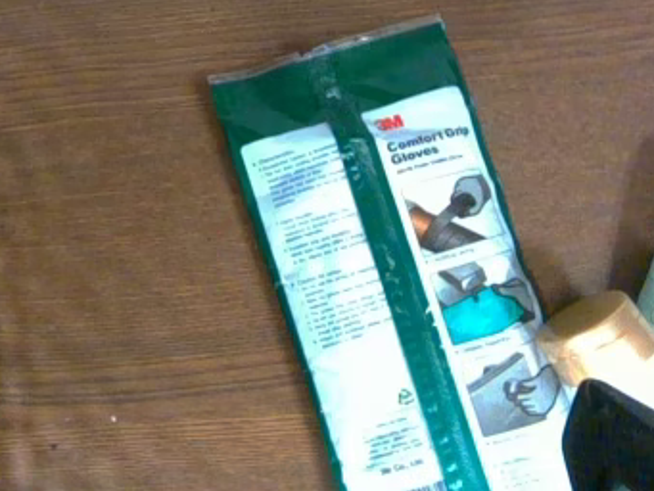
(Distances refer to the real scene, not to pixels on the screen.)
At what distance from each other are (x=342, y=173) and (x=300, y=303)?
0.075 metres

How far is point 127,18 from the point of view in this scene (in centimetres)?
35.8

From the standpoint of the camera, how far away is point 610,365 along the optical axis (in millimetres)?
322

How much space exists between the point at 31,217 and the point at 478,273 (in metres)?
0.252

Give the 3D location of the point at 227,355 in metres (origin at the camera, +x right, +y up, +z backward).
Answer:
(-0.056, -0.061, -0.346)

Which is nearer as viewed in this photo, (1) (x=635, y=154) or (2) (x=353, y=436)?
(2) (x=353, y=436)

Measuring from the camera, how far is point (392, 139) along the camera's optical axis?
0.353 metres

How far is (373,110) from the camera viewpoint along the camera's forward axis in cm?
35.5

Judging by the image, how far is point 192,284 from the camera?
0.348 m

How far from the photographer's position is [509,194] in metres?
0.370

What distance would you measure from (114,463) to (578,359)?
0.803ft

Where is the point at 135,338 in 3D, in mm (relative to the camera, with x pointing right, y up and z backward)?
(-108, -53, -342)

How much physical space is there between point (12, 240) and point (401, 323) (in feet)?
0.737

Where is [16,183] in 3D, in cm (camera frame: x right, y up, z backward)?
(-18.3, 3.6, -34.2)

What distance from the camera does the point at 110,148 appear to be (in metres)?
0.350

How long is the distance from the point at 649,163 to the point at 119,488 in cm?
34.5

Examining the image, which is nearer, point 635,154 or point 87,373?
point 87,373

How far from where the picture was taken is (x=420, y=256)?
34.6 cm

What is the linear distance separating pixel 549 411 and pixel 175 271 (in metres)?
0.209

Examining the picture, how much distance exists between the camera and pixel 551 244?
1.213ft

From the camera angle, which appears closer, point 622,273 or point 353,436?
point 353,436
